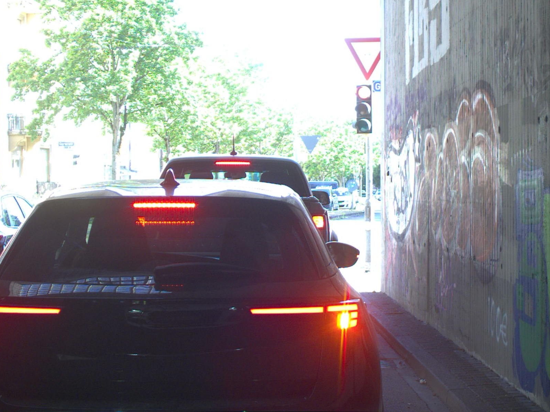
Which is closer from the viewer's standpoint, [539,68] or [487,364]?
[539,68]

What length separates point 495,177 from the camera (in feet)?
30.0

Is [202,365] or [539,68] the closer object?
[202,365]

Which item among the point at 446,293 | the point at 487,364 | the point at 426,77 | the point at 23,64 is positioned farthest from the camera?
the point at 23,64

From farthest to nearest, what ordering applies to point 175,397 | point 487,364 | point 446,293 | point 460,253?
1. point 446,293
2. point 460,253
3. point 487,364
4. point 175,397

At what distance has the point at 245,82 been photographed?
77.9 metres

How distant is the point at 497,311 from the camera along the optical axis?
9.03m

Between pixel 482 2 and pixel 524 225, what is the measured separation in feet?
7.55

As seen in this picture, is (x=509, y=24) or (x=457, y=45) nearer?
(x=509, y=24)

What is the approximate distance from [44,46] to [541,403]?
59993mm

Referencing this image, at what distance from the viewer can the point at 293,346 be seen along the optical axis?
170 inches

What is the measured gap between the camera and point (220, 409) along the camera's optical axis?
428 centimetres

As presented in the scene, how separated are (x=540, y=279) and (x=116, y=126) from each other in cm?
6136

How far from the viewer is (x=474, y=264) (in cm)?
1001

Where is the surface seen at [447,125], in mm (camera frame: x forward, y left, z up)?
(11320, -1656, 770)

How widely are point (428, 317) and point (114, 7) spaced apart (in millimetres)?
44681

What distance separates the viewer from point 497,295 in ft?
29.7

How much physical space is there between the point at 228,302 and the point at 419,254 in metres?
9.04

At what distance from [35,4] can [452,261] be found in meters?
53.6

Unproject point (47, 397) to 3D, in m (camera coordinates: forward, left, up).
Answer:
(4.34, 0.84, -0.70)

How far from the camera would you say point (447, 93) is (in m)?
11.3

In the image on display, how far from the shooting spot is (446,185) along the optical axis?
1140cm

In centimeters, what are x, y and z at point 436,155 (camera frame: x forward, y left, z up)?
(1204, -165, 52)
